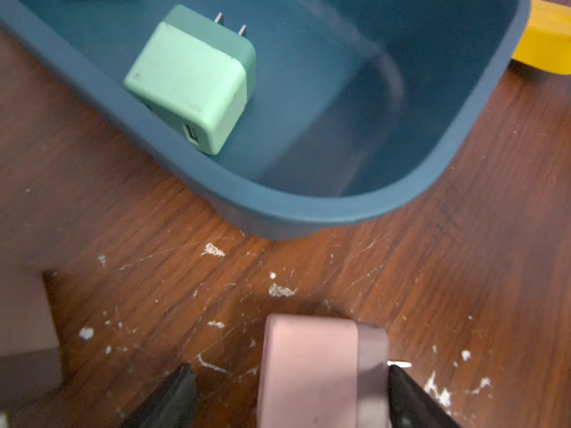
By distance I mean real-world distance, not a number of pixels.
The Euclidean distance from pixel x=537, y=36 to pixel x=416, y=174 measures 0.21 m.
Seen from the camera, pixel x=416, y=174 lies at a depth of 0.06 m.
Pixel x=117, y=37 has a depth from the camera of 0.13 m.
